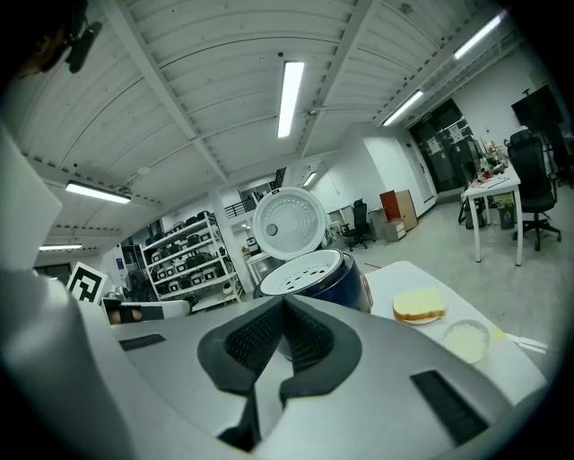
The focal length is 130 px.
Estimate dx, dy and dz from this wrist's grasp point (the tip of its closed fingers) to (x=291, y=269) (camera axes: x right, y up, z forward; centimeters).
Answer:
(3.1, -8.3, 32.0)

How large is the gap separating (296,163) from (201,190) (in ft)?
8.496

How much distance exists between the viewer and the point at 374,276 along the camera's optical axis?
0.512 metres

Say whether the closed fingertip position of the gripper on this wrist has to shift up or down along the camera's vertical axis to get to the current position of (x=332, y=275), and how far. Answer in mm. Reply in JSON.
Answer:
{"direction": "down", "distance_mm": 37}

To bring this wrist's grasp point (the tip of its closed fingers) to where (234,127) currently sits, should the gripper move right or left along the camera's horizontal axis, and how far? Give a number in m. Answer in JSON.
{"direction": "left", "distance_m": 0.800}

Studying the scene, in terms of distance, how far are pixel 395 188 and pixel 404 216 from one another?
2.292 feet

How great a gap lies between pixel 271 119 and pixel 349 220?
3.148 meters

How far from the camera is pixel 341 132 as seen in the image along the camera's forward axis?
2.865 meters

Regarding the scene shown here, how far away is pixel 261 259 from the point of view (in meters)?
2.573

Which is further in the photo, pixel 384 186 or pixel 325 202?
pixel 325 202

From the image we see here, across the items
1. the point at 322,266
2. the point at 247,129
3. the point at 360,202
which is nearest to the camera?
the point at 322,266

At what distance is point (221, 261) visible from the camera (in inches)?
99.39

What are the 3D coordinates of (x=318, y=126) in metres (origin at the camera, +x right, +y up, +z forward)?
(0.730, 2.163, 2.448)

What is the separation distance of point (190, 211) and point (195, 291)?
2800mm

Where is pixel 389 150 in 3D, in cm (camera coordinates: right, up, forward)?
(262.7, 193.3, 261.2)

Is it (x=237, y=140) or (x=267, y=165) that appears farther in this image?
(x=267, y=165)

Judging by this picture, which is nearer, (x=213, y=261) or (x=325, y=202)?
(x=213, y=261)

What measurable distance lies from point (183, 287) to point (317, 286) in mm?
3480

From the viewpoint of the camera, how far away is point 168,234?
258.0 centimetres

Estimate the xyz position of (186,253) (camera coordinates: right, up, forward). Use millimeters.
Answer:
(-2271, -605, 2734)

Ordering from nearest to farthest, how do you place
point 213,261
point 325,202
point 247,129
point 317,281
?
point 317,281
point 247,129
point 213,261
point 325,202

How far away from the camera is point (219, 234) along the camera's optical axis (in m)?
3.063

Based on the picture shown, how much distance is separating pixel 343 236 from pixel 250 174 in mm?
2891

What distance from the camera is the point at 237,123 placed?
1.705 meters

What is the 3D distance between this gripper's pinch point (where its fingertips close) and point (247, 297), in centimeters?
301.2

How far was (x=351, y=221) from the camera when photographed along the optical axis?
11.655 feet

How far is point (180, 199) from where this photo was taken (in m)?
2.936
